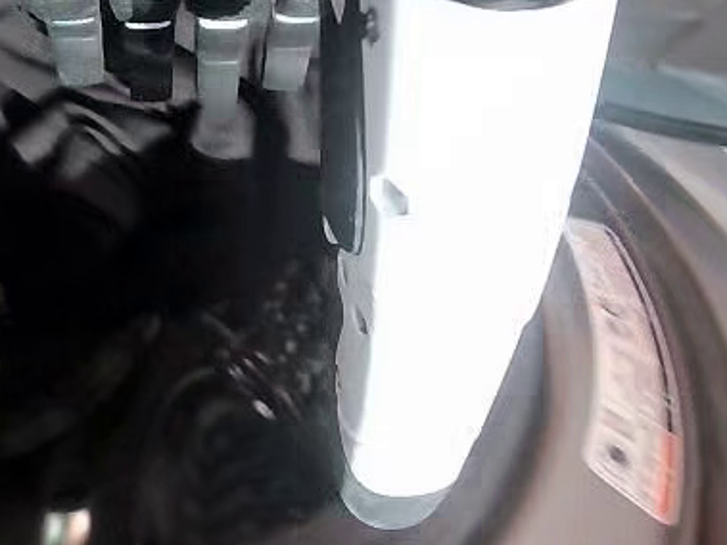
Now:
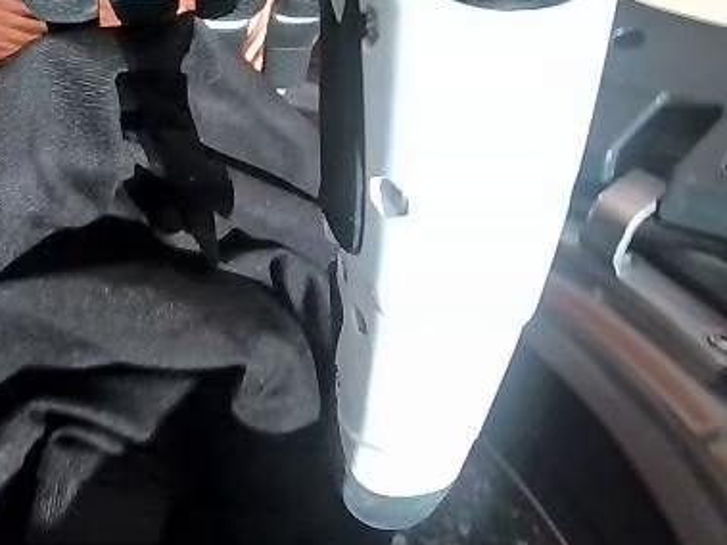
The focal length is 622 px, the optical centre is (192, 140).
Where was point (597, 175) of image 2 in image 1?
hidden
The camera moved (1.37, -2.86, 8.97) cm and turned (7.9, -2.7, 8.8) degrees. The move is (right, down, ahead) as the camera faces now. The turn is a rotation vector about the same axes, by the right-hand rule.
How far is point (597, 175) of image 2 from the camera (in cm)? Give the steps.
Match in image 1: hidden, so can't triangulate
Depth ≈ 27.3 cm
